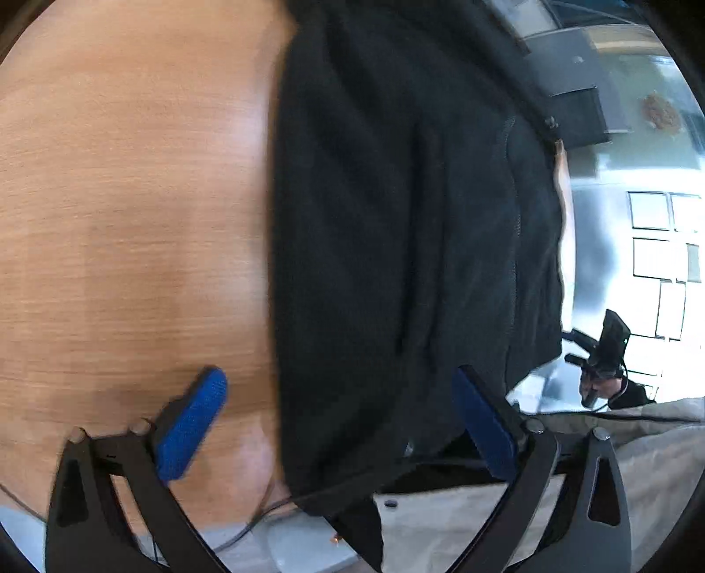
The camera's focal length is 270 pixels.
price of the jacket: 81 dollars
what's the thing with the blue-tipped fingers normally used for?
gripping and picking things up
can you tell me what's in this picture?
a gripper with blue-padded fingers is held over a dark piece of clothing lying on a wooden table, with a second gripper device off to the right.
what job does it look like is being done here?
handling or folding a garment
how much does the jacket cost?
the jacket costs 81 dollars.
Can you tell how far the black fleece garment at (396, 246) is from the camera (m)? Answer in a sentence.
I'd estimate 0.222 m.
